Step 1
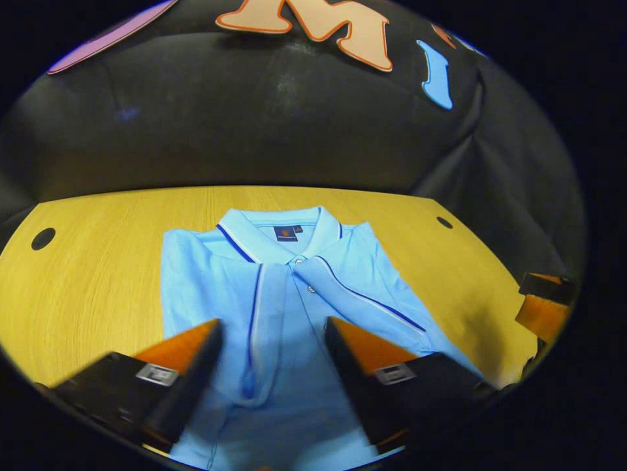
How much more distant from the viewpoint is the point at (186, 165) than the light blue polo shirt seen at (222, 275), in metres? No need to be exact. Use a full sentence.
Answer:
The range offset of the point at (186, 165) beyond the light blue polo shirt seen at (222, 275) is 0.08 meters.
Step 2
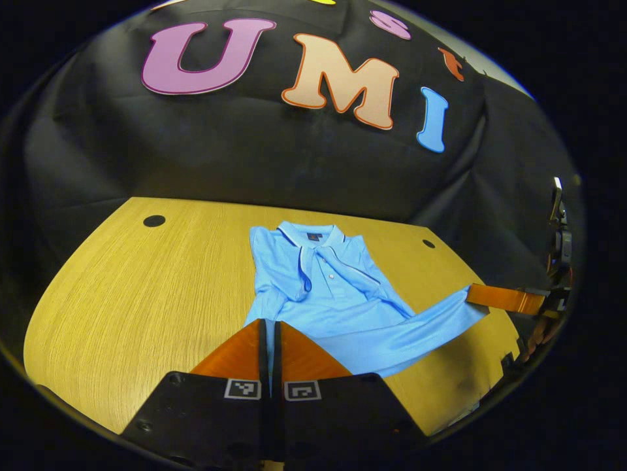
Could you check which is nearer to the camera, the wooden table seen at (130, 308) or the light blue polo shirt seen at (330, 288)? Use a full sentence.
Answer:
When the wooden table seen at (130, 308) and the light blue polo shirt seen at (330, 288) are compared by distance to the camera, the closer is the wooden table.
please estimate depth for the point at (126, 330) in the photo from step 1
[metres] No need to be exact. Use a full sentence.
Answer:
The range from the camera to the point at (126, 330) in the photo from step 1 is 0.10 meters.
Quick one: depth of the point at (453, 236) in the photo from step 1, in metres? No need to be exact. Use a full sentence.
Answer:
The estimated depth of the point at (453, 236) in the photo from step 1 from the camera is 0.42 meters.
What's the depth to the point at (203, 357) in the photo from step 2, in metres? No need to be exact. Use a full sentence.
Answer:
The point at (203, 357) in the photo from step 2 appears at a camera distance of 0.18 meters.
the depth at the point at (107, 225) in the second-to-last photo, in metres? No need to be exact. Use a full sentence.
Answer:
The point at (107, 225) in the second-to-last photo appears at a camera distance of 0.18 meters.
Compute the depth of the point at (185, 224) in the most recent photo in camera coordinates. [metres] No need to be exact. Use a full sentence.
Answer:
Looking through the camera, the point at (185, 224) in the most recent photo is about 0.39 meters away.
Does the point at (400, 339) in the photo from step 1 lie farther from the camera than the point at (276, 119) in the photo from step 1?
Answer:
nope
